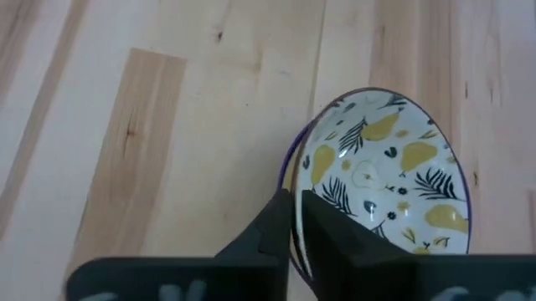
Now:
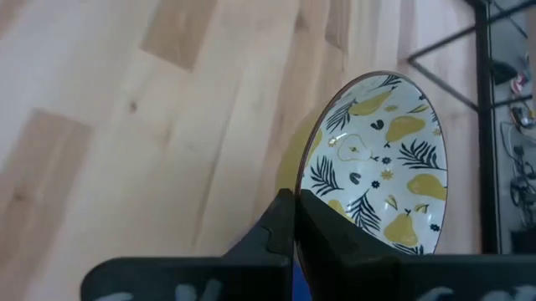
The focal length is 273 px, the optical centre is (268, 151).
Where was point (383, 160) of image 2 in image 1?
moved
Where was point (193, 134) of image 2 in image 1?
[285, 58]
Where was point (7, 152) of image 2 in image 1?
[116, 92]
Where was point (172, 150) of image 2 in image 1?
[265, 78]
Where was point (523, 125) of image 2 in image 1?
out of view
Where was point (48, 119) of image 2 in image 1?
[144, 57]
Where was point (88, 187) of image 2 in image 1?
[188, 121]
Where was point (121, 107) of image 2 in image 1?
[207, 38]
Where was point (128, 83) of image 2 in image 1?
[210, 13]
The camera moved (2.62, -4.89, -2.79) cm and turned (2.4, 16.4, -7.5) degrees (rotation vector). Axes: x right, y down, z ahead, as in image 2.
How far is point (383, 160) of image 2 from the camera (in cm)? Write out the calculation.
Same point in image 1: it moved, so can't triangulate
Depth by eye ≈ 15.6 cm
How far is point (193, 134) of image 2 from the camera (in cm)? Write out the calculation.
Same point in image 1: (285, 58)
Lens distortion: small
With the camera's turn undone = (285, 58) rotated by (-2.4, -16.4, 7.5) degrees = (218, 67)
Shift in y = 67 - 134 = -67 px
Pixels from centre = 67 - 151 = -84 px
Depth = (focal length · move down - pixels from centre · move ahead) / shift = (273 · (-4.89) - (-84) · (-2.79)) / (-67) = (-1334.97 - 234.36) / (-67) = -1569.33 / (-67) = 23.4 cm
